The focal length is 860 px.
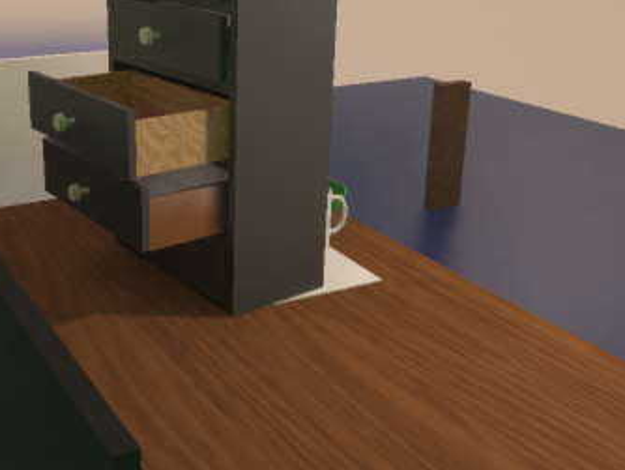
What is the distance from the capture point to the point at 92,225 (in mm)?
1628

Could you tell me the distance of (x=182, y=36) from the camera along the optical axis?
1.232 m

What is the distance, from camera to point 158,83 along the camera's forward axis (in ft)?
4.524

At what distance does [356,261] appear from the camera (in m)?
1.537

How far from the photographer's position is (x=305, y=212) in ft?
4.414

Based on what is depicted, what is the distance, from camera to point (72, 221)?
1.640m

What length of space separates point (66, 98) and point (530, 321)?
0.770m

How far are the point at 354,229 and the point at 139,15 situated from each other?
0.604m

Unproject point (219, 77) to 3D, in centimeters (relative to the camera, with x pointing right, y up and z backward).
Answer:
(-13.0, 22.0, -118.5)

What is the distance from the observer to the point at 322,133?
1317mm

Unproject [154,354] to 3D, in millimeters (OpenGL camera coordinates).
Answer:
(-221, -165, -1196)

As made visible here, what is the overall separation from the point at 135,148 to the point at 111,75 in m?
0.338

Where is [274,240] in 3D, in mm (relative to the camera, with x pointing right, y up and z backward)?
(-61, -7, -1318)

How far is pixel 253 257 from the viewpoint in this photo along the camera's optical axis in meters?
1.301

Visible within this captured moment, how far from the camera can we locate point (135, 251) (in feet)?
4.940
